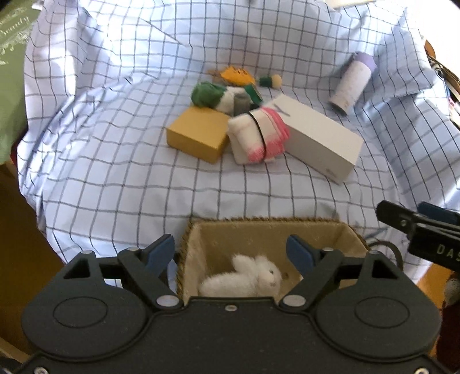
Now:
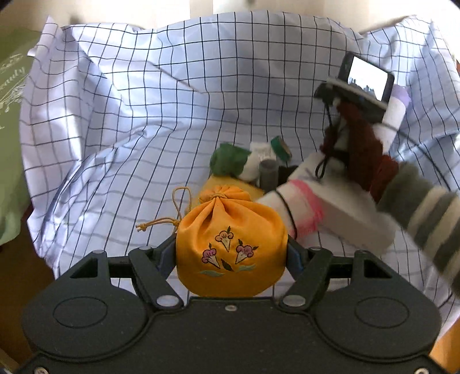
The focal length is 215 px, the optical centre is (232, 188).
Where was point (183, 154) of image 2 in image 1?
[166, 95]
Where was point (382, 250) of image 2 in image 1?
[344, 177]
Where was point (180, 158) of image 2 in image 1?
[162, 98]
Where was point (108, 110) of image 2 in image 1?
[99, 58]
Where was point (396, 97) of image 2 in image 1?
[362, 62]
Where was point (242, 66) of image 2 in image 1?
[223, 26]
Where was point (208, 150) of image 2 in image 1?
[188, 92]
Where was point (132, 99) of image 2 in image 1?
[122, 50]
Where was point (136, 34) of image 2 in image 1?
out of view
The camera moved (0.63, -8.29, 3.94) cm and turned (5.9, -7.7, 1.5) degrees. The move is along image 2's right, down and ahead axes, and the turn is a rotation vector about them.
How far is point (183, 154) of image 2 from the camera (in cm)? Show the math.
Same point in image 1: (166, 95)
Lens distortion: too large to triangulate
Depth by eye ≈ 40.0 cm
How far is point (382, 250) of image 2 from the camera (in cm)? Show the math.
Same point in image 1: (344, 177)
Lens distortion: too large to triangulate
Depth by eye ≈ 23.7 cm
